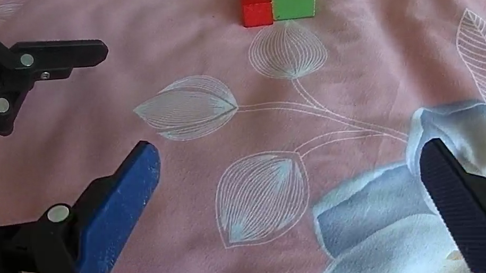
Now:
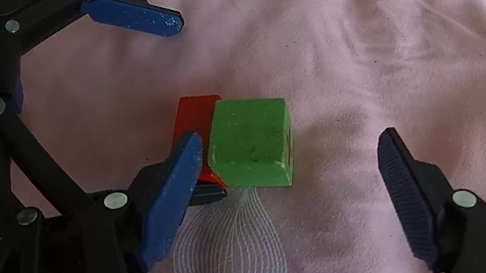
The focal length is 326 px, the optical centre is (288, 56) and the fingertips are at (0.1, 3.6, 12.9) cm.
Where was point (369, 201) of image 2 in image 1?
[363, 18]
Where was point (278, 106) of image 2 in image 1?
out of view
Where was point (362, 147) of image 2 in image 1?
out of view
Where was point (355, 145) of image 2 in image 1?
out of view
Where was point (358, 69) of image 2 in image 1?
out of view
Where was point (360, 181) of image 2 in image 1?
[355, 10]
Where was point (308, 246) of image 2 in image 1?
[334, 39]
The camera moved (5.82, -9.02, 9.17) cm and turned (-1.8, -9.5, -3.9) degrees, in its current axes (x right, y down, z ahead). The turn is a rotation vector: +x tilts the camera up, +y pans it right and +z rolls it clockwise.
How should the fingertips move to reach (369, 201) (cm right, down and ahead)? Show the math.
Same point in image 1: (363, 18)
Lens distortion: too large to triangulate
Depth by eye ~ 12.4 cm
Right of the camera ~ 3.4 cm
Down from the camera ~ 6.1 cm
Offset = (right, down, depth) - fingertips = (3.4, 6.1, 12.4) - (0.1, 3.6, 12.9) = (3.3, 2.5, -0.5) cm
Is that point where the fingertips would close? no
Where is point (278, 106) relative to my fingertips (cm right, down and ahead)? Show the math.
Same point in image 1: out of view, so can't triangulate
Depth by eye ~ 12.9 cm
Right of the camera = (x - centre x) * depth / focal length = (278 - 288) * 12.9 / 326 = -0.4 cm
Down from the camera = (y - centre y) * depth / focal length = (106 - 56) * 12.9 / 326 = 2.0 cm
Offset = (right, down, depth) - fingertips = (-0.4, 2.0, 12.9) - (0.1, 3.6, 12.9) = (-0.5, -1.6, 0.0) cm
Is that point where the fingertips would close? maybe
